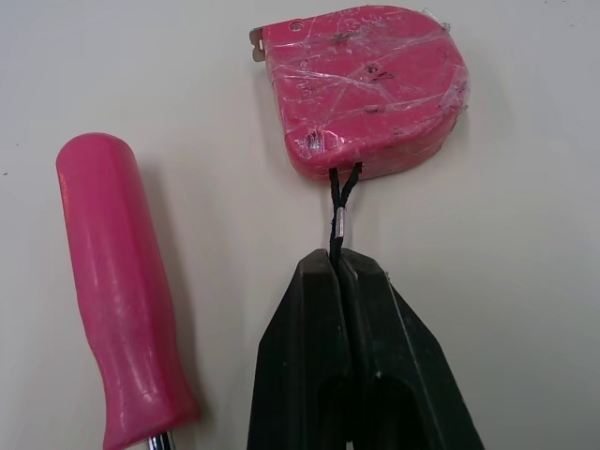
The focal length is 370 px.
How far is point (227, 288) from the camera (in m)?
0.105
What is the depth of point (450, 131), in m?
0.111
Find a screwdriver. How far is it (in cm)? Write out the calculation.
Pixel: (122, 286)
Edge pixels: (78, 300), (166, 285)
Span in pixels = √((166 - 78)² + (300 - 285)²) = 89 px
True span ≈ 2.1 cm
Depth = focal length · true span / span in pixels = 370 · 2.1 / 89 = 8.7 cm
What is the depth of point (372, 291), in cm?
7.1
